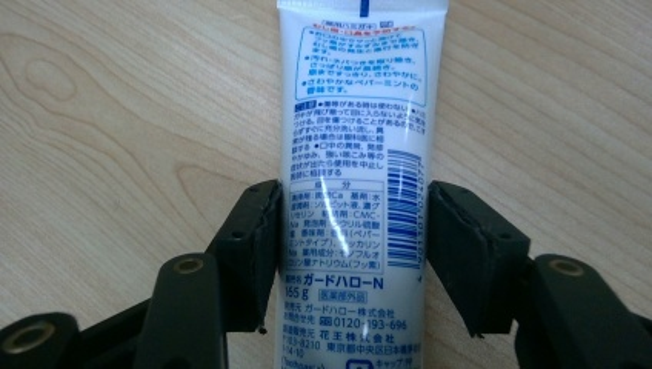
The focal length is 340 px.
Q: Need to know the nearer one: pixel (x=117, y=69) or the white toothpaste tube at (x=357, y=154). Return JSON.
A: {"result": "white toothpaste tube at (x=357, y=154)"}
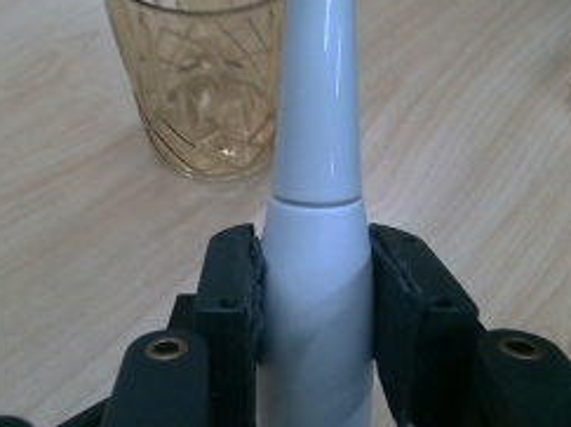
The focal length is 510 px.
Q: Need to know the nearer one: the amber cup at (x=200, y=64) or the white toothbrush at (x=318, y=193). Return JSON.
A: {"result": "white toothbrush"}
